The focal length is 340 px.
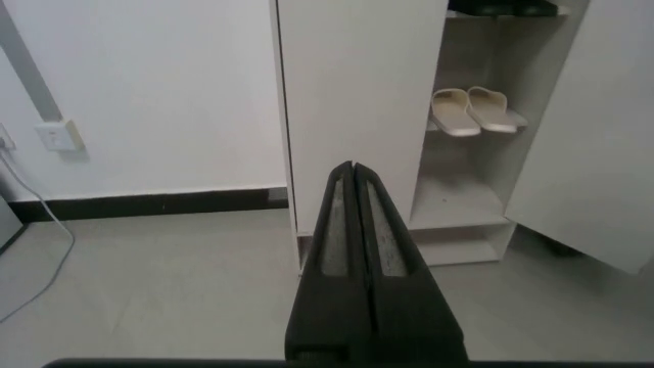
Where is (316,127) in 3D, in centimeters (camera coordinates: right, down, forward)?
(-1.4, -8.7, 49.6)

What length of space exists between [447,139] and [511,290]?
37.2cm

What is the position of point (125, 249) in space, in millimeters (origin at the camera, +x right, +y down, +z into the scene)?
(-469, 149, 789)

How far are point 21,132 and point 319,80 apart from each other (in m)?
0.707

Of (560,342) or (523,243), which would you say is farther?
(523,243)

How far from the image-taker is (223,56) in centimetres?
67.1

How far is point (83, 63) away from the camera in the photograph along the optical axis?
25.98 inches

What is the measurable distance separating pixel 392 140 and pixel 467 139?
379mm

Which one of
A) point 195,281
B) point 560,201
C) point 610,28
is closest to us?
point 610,28

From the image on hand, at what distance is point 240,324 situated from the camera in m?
0.628

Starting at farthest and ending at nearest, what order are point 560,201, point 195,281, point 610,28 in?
point 195,281, point 560,201, point 610,28

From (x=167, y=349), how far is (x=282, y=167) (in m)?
0.445

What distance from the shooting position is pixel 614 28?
447mm

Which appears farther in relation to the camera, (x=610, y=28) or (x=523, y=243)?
(x=523, y=243)

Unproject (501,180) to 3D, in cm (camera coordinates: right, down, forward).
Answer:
(36.2, -1.2, 69.6)

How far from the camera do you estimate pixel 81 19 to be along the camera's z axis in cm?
61.8

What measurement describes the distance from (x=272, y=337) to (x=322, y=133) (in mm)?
377

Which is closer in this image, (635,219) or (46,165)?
(635,219)

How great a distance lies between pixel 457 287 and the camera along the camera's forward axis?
69.7cm

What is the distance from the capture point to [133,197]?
841 mm

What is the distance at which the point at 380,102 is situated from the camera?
489 millimetres

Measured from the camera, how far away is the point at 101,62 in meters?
0.661

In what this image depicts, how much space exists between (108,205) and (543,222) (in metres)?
0.973
